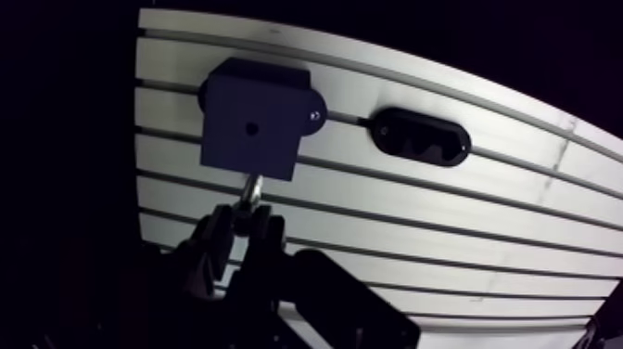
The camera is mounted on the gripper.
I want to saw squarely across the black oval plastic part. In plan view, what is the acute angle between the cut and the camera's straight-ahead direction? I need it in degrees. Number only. 6
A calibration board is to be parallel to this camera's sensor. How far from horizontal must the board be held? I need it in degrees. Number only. 27
